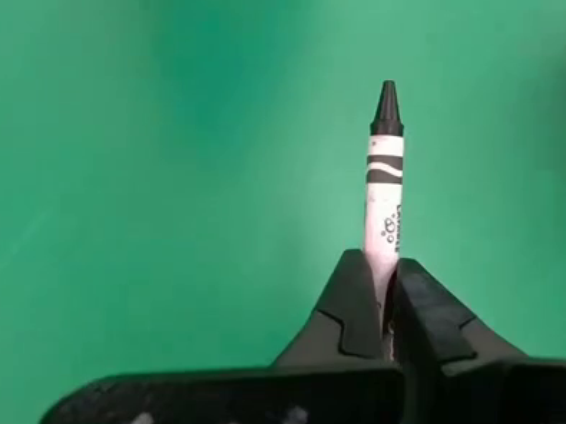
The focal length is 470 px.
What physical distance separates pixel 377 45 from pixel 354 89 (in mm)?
27

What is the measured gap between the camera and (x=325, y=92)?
8.54 inches

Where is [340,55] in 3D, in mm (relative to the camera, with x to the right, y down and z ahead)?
(28, -76, 221)

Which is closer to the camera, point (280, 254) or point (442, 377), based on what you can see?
point (442, 377)

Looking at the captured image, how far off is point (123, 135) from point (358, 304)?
164 millimetres

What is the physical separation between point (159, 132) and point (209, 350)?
9.6 centimetres

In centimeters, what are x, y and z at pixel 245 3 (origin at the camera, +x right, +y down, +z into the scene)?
(-1.8, -10.1, 22.7)

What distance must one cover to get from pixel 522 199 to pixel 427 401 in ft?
0.553

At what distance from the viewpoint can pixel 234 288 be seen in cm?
19.7

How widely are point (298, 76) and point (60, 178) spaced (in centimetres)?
11.3

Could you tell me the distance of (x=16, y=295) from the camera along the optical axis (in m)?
0.197

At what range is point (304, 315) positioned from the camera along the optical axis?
196 millimetres

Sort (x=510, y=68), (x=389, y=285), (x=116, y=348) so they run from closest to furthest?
(x=389, y=285)
(x=116, y=348)
(x=510, y=68)

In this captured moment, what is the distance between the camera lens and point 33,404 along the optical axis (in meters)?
0.187

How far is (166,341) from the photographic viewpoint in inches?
7.59

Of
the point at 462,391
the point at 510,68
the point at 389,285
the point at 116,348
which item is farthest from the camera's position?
the point at 510,68

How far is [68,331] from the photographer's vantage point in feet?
0.635

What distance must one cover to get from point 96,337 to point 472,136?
0.186 meters

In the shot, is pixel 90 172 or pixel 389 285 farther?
pixel 90 172

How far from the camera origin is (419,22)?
0.226 meters

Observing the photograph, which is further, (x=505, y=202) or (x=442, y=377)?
(x=505, y=202)

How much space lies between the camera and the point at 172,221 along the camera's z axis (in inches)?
8.01

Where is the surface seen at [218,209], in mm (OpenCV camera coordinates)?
(-27, -1, 205)
